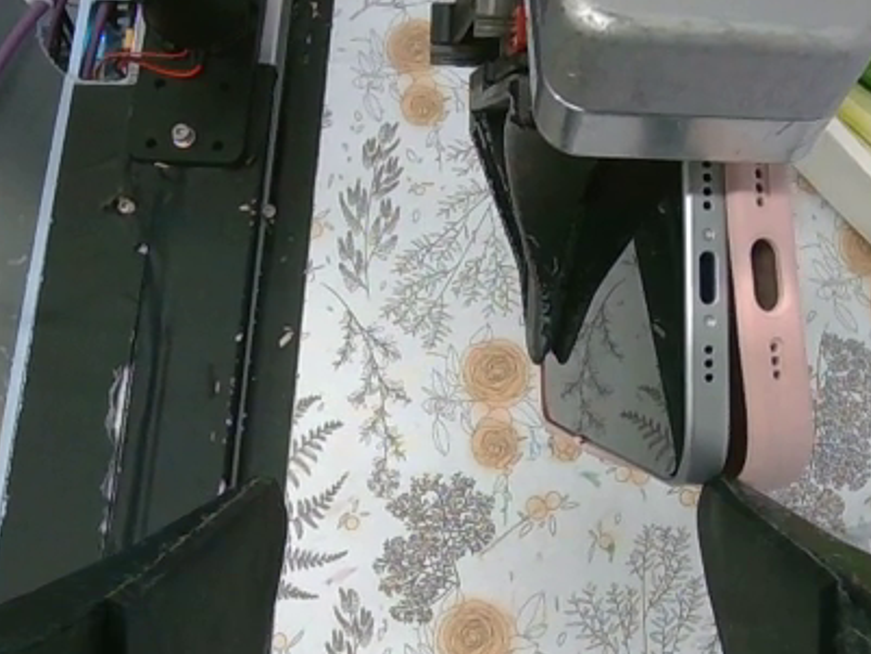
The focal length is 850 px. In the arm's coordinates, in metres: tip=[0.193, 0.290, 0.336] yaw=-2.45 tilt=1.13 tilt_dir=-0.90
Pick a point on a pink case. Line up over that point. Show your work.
Pink case: at (774, 361)
Spot straight below the gripper: (469, 582)
Error right in the image ≈ 0.046 m
Error up in the image ≈ 0.020 m
Image right, in the arm's axes = (cos(yaw), sin(yaw)) = (cos(-2.45), sin(-2.45)) = (-0.770, -0.638)
Image up, in the arm's axes = (-sin(yaw), cos(yaw)) = (0.638, -0.770)
Move = error right × image right + error up × image up = 0.046 × (-0.770, -0.638) + 0.020 × (0.638, -0.770) = (-0.023, -0.045) m
Target = tip + move = (0.193, 0.290) + (-0.023, -0.045) = (0.170, 0.245) m
Distance to move = √((-0.023)² + (-0.045)²) = 0.051 m
Lined up to begin with (within 0.02 m)? 0.051 ≥ 0.02, so no
